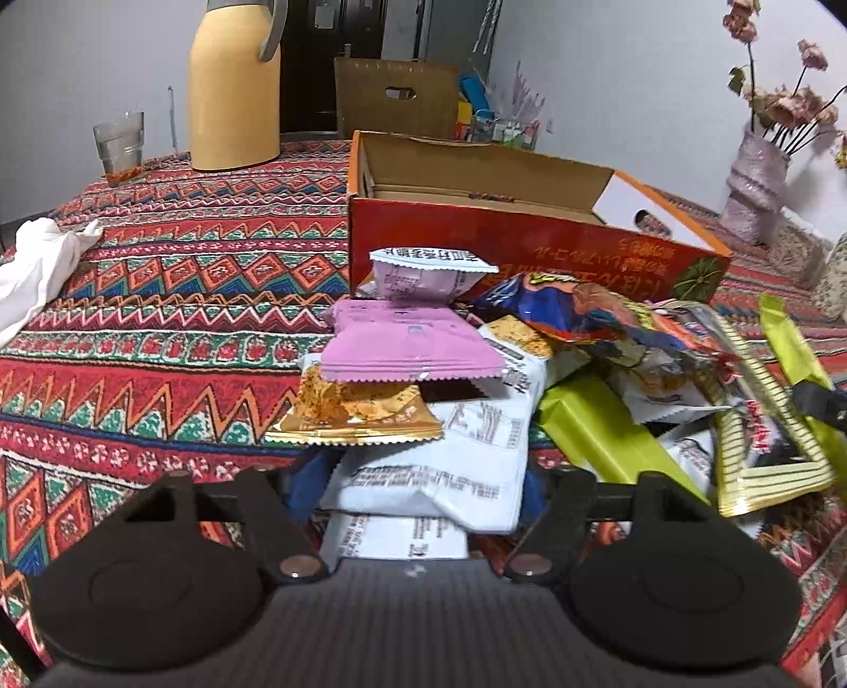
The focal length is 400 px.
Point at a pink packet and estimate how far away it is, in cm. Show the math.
Position in the image: (384, 340)
Edge pixels: (330, 340), (485, 340)
Apparent size = 485 − 330 = 155 px
True size ≈ 6.5 cm
Depth = focal length × true size ÷ apparent size = 400 × 6.5 ÷ 155 = 16.8 cm
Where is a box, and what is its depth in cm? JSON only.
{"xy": [516, 216], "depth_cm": 21.9}
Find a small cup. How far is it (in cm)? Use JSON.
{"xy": [119, 139], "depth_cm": 38.0}
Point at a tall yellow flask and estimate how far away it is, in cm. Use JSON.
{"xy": [233, 61], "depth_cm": 36.1}
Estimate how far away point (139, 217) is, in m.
0.333
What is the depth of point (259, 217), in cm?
33.8
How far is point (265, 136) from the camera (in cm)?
46.6
